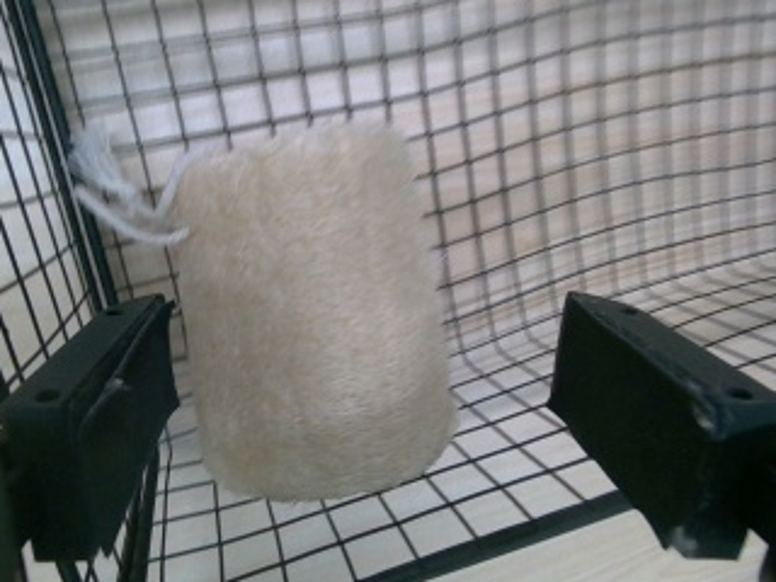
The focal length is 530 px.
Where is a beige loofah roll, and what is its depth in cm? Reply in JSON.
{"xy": [318, 367], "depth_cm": 10.8}
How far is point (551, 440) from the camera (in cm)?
21.0
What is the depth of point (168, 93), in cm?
15.1
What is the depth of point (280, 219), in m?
0.107
